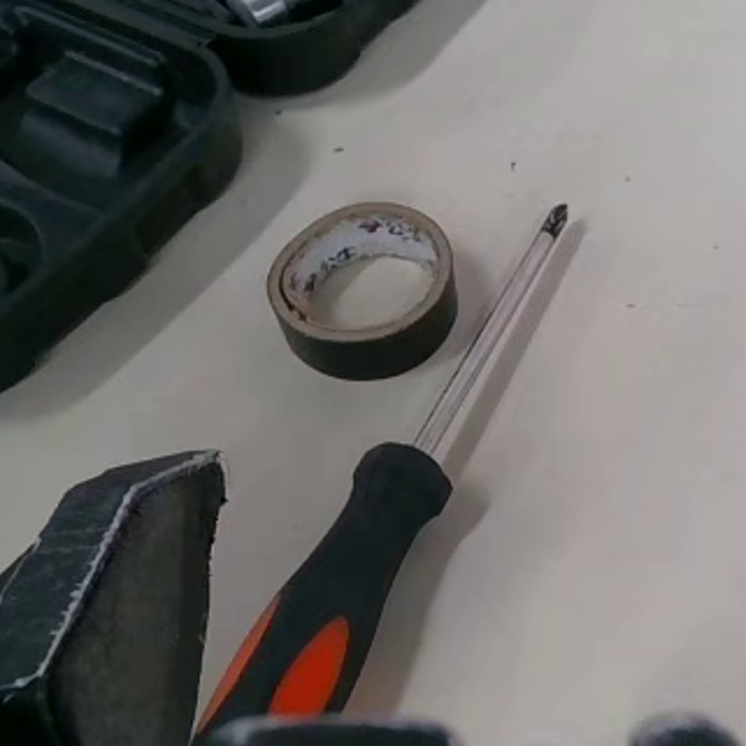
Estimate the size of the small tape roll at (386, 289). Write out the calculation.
Physical size ≈ 4.9 cm
Edge pixels: (271, 301), (454, 283)
Apparent size = √((454 − 271)² + (301 − 283)²) = 184 px
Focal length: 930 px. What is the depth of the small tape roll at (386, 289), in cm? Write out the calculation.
Distance = focal length × physical size ÷ apparent size = 930 × 4.9 ÷ 184 = 24.8 cm
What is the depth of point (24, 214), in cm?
26.4
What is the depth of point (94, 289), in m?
0.26
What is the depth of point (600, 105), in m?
0.29
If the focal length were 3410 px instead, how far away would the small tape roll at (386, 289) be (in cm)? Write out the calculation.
Distance = focal length × physical size ÷ apparent size = 3410 × 4.9 ÷ 184 = 90.8 cm
